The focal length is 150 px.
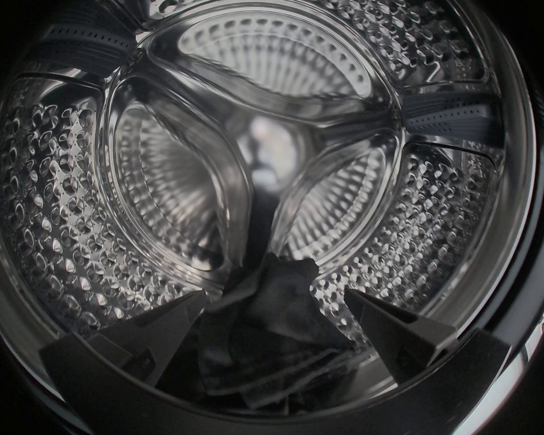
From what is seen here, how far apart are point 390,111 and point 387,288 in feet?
0.866

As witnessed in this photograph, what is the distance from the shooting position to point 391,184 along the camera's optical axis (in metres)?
0.208

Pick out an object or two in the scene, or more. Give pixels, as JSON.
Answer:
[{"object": "crumpled dark garment", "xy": [272, 334]}, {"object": "perforated steel drum", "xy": [68, 187]}]

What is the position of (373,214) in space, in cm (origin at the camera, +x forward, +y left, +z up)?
(23.1, -18.2, 0.5)

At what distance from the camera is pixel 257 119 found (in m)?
0.143

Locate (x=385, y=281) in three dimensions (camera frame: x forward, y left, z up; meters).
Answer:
(0.172, -0.166, -0.094)

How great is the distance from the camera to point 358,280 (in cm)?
20.4

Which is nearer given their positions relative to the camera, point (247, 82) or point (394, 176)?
point (247, 82)

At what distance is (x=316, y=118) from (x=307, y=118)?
12 millimetres

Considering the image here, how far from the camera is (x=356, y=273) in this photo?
8.37 inches

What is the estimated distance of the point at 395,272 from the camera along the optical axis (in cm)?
16.7

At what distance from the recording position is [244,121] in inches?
5.60

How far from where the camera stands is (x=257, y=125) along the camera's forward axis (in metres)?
0.146

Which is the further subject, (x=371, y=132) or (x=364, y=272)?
(x=364, y=272)

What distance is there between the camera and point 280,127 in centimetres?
15.0

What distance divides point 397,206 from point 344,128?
0.155 metres

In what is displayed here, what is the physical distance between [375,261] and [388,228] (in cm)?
5.9
